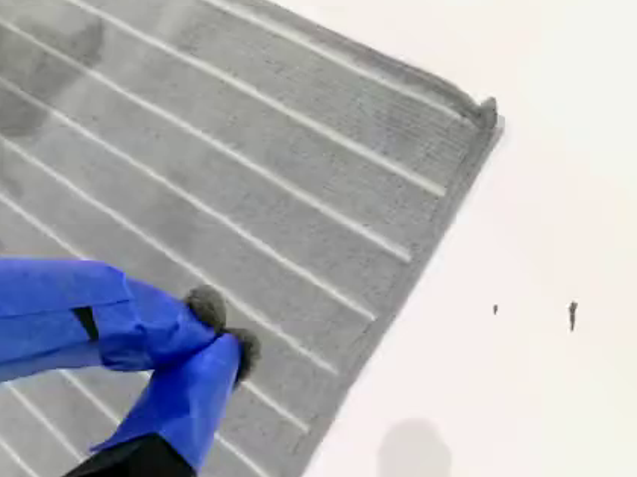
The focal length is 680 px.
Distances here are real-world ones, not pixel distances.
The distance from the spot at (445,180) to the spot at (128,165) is 146 mm.
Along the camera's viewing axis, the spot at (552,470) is 212 mm out.
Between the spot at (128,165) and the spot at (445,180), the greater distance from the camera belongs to the spot at (128,165).
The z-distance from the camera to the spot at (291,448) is 254 mm.
